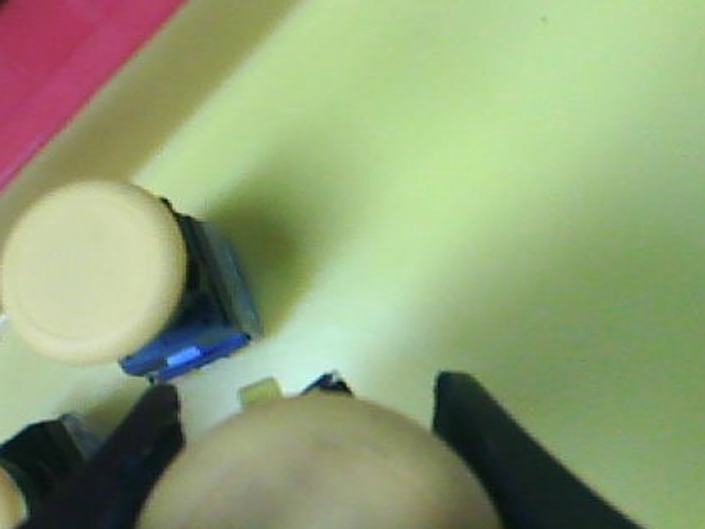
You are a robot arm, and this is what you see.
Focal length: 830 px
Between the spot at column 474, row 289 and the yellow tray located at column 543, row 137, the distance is 46 millimetres.
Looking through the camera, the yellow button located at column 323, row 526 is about 81 millimetres away.
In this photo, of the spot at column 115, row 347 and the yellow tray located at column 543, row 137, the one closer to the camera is the spot at column 115, row 347.
